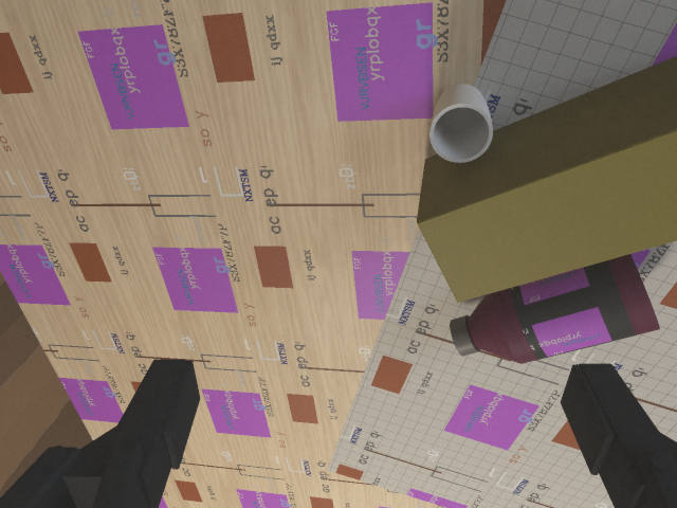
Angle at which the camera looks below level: 55°
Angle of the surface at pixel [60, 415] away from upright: 0°
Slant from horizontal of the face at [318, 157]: 0°
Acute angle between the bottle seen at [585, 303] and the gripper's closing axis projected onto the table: 31°
